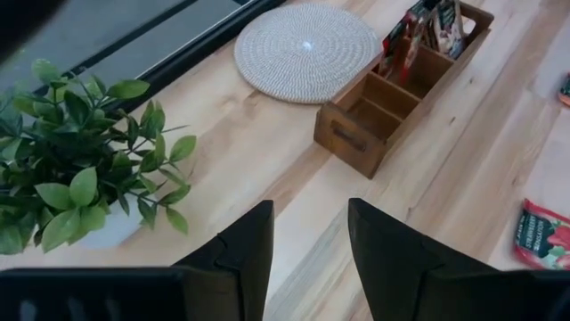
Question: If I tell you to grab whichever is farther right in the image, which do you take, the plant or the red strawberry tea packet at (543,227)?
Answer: the red strawberry tea packet

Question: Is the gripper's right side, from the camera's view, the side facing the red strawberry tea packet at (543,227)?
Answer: yes

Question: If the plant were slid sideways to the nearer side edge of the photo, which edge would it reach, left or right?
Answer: left

